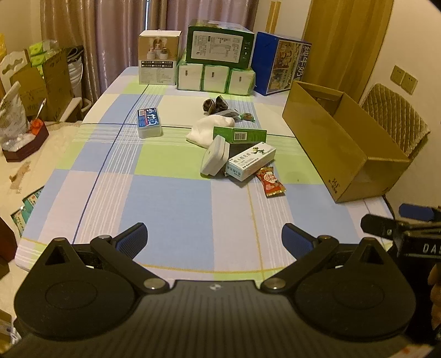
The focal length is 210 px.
1. Given the spot at pixel (183,262) and the checked tablecloth at (170,204), return the one closer to the camera.
Options: the checked tablecloth at (170,204) | the spot at pixel (183,262)
the spot at pixel (183,262)
2. Looking at this photo, is the spot at pixel (139,142) or the spot at pixel (110,33) farther from where the picture was taken?
Options: the spot at pixel (139,142) | the spot at pixel (110,33)
the spot at pixel (110,33)
3. In three-dimensional space, how far apart are the checked tablecloth at (170,204) and the spot at pixel (139,142)?
Options: 3 inches | 7 inches | 5 inches
7 inches
4. Camera-to-spot at pixel (228,95) range?
Options: 118 inches | 26 inches | 12 inches | 55 inches
26 inches
5. If I'm looking through this camera, how far away is the spot at pixel (76,92)?
Options: 72 inches | 35 inches | 51 inches | 103 inches
51 inches
6. the spot at pixel (236,219) further from lens than the spot at pixel (293,50)
Options: No | Yes
No
